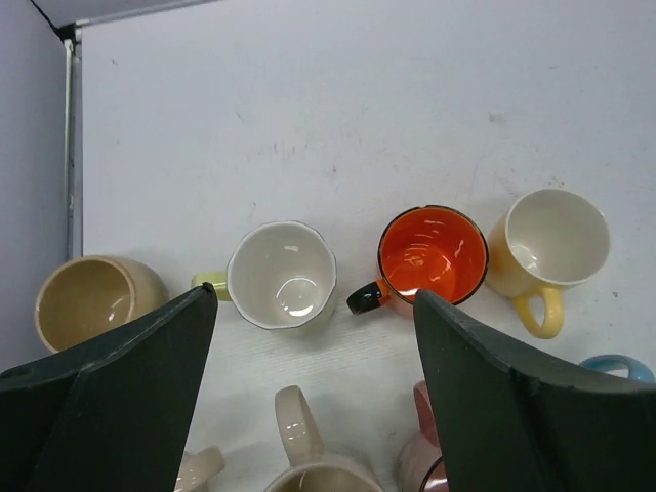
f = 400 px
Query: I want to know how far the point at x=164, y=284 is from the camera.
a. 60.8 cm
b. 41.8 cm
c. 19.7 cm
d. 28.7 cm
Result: b.
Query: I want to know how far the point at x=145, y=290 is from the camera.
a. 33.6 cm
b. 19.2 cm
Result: a.
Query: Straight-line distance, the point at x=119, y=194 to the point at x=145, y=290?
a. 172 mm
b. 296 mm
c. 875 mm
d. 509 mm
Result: a.
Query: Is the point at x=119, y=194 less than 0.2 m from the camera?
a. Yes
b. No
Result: b.
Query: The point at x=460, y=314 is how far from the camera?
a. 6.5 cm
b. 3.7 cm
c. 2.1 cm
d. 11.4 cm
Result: d.
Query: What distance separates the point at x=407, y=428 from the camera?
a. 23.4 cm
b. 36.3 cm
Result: b.
